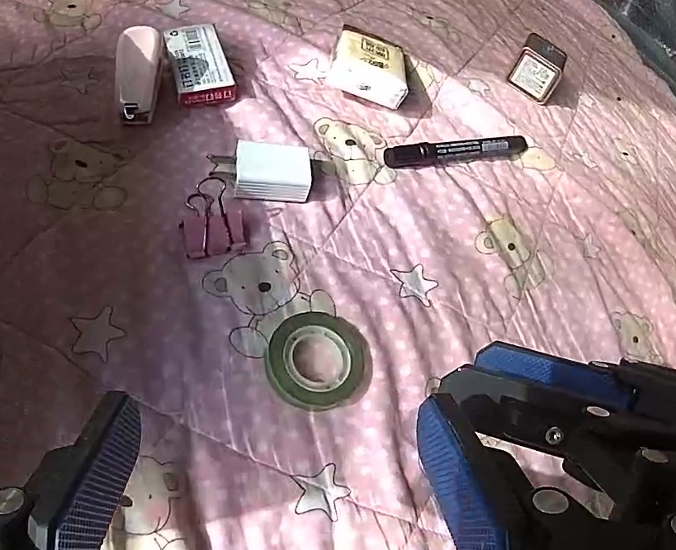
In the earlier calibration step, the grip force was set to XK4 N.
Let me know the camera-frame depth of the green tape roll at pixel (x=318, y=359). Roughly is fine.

about 0.25 meters

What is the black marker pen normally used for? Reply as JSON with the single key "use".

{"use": "writing or drawing marks"}

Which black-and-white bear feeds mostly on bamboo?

The giant panda

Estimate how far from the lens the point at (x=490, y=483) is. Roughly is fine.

about 0.08 meters

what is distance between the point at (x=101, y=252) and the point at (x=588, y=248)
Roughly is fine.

about 0.35 meters

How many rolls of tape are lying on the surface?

There is one roll of tape.

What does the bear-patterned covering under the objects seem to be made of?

It seems to be made of quilted fabric.

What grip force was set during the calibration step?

The grip force was set to XK4 N.

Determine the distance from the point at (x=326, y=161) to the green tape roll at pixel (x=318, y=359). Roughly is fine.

about 0.13 meters

